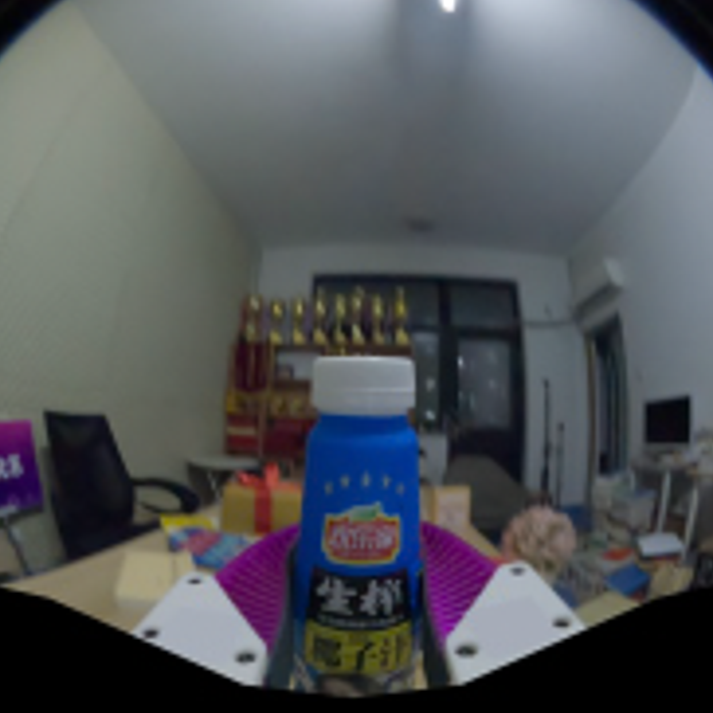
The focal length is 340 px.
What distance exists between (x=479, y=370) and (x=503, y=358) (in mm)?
305

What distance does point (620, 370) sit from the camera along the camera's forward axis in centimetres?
254.2

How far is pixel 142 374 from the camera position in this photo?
190.4 centimetres

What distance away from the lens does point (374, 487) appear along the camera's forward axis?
8.8 centimetres

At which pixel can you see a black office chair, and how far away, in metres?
(92, 479), 1.085 metres

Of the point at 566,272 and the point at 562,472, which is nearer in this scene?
the point at 562,472

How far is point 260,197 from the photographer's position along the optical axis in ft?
9.200

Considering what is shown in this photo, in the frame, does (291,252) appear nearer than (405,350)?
No

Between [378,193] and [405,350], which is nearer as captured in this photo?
[378,193]

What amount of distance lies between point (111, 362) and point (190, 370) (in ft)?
2.868

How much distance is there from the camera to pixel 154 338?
202.6 cm

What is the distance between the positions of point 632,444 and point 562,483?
106.0cm

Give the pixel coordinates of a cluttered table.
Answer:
(150, 558)

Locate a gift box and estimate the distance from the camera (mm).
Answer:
(244,499), 725 mm

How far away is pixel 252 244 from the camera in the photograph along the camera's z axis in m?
3.534

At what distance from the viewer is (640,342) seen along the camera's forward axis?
82.12 inches

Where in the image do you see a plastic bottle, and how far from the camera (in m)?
[362,538], 0.084 m

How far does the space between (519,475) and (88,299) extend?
12.751ft

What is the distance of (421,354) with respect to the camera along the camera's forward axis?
3459 mm

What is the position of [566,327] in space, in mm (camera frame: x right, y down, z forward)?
(2388, -385, 3377)

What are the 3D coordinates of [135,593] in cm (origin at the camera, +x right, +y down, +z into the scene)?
(-30.3, 31.1, 29.8)
